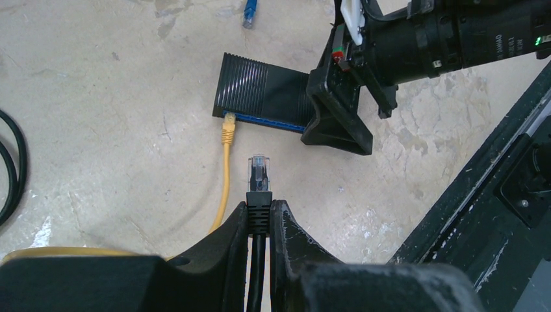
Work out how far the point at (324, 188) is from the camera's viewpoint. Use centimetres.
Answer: 32.2
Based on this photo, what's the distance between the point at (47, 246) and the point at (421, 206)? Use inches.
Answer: 15.6
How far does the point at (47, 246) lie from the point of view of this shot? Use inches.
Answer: 9.5
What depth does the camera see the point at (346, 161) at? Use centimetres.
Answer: 33.8
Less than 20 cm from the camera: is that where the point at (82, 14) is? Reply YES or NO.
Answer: NO.
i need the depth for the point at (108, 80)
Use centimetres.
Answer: 29.1
